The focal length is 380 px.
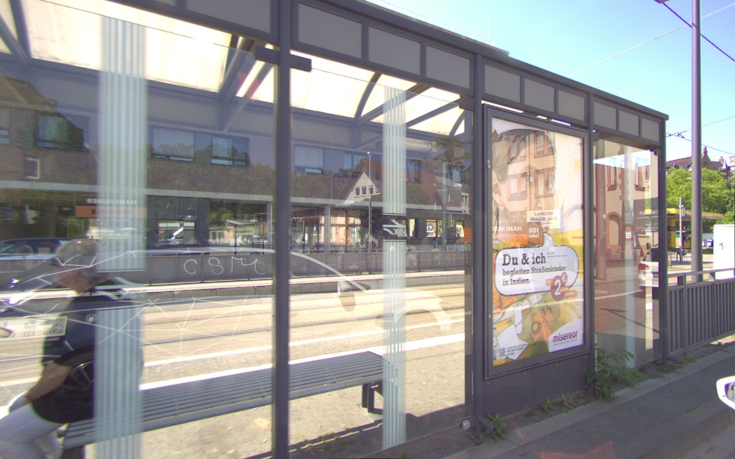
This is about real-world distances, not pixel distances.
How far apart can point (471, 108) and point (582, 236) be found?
157 cm

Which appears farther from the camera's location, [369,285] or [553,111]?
[369,285]

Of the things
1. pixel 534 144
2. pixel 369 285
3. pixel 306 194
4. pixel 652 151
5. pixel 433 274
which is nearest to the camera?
pixel 534 144

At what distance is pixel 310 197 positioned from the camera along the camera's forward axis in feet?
78.5

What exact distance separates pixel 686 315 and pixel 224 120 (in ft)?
18.0

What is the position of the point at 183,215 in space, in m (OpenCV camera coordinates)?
(-10.15, -0.88, 20.53)

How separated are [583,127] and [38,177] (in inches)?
144

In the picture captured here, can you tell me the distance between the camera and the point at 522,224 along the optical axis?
2895 mm

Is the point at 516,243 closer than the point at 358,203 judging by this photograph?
Yes

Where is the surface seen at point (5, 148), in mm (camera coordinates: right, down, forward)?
(-1343, -296, 1386)

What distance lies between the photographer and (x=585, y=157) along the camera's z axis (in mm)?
3307

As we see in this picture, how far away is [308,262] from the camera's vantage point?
13713mm

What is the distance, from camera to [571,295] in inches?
125

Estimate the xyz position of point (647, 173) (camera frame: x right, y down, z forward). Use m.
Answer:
(2.97, -0.61, 4.04)

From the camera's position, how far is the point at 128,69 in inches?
62.8

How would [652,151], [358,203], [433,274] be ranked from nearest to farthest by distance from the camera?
[652,151] < [433,274] < [358,203]

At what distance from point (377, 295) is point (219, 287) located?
14.0 feet

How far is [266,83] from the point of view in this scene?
1.93 meters

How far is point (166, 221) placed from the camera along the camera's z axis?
20.2 metres

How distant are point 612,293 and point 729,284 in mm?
3028

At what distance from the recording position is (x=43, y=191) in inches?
57.0

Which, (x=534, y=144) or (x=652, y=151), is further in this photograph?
(x=652, y=151)

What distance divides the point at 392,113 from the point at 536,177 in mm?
1369
